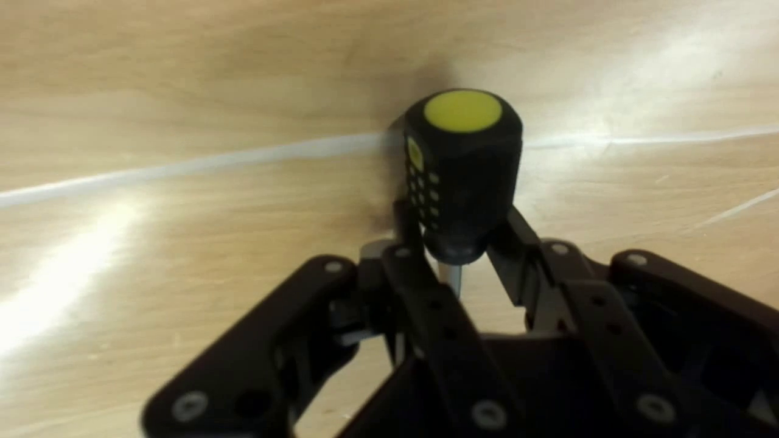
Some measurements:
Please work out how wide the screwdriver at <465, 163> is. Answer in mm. 34 millimeters
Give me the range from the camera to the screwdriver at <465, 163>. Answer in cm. 12.4 centimeters
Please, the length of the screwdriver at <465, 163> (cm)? 5.9 centimeters
